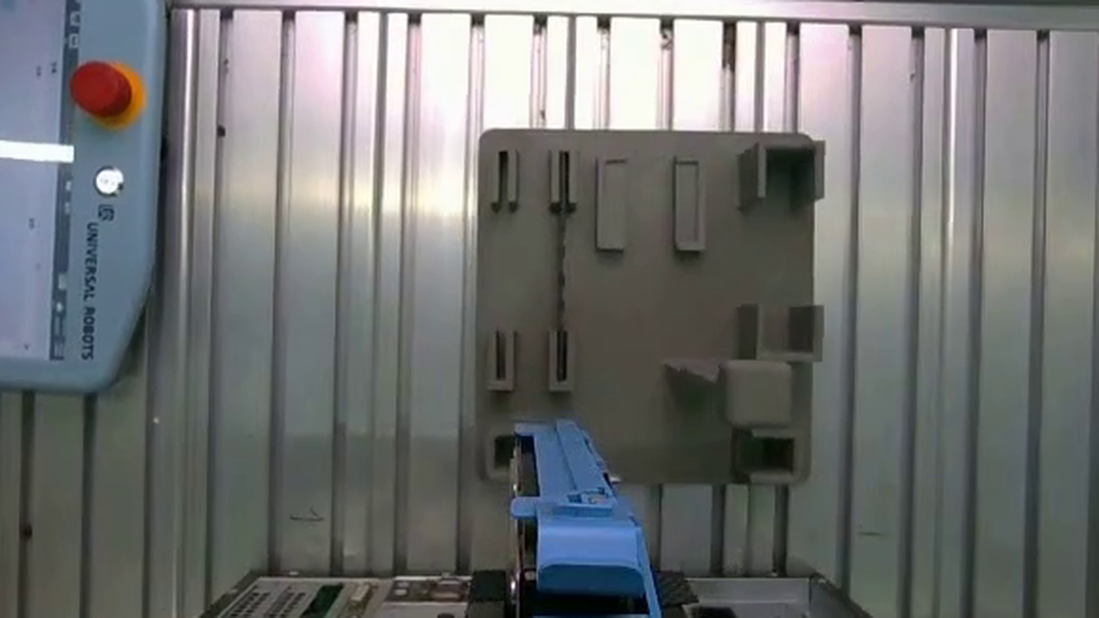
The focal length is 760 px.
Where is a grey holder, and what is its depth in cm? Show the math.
Position in the image: (648, 315)
Endpoints: (648, 131), (648, 482)
Size in the image = 482 - 131 = 351 px
Physical size ≈ 21.7 cm
Distance = focal length × physical size / size in the image = 760 × 21.7 / 351 = 47.0 cm
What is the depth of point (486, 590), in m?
0.144
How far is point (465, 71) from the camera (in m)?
0.474
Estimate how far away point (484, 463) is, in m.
0.450
